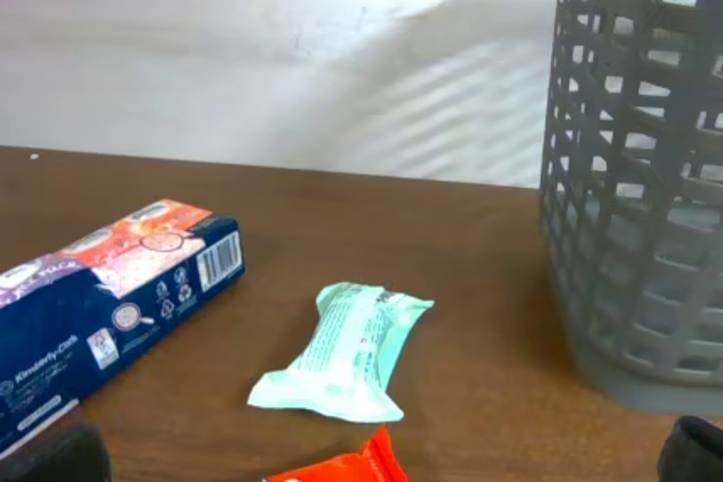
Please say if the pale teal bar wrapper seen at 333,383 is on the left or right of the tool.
left

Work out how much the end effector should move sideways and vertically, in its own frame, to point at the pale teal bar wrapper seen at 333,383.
left 3.4 cm, down 12.1 cm

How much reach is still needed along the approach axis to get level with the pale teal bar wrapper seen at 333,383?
16.9 cm

